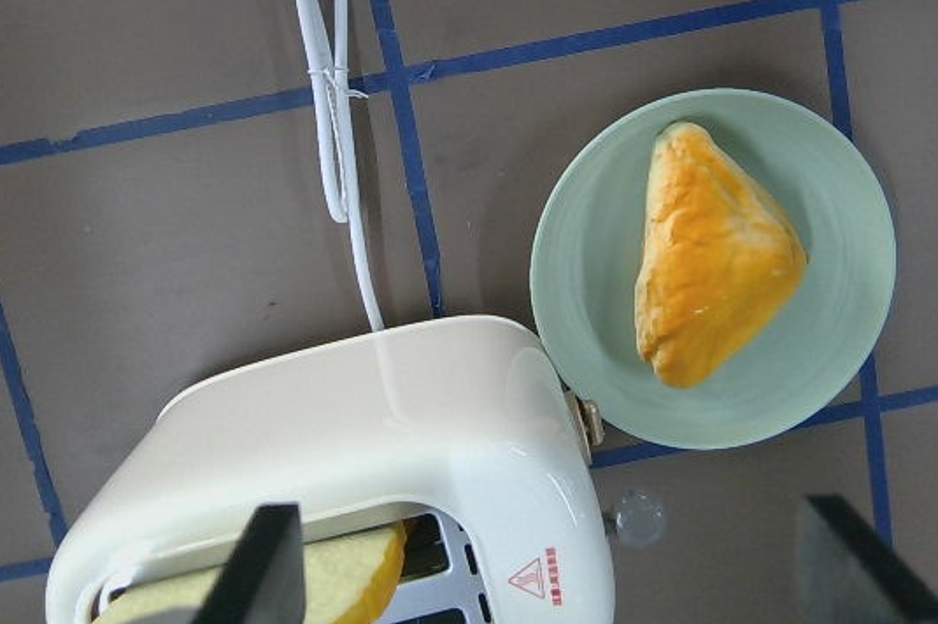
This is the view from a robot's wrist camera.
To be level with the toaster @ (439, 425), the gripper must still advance 0.161 meters.
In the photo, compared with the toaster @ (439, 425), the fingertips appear lower.
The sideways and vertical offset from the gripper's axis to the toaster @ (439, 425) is 0.031 meters left and 0.037 meters down.
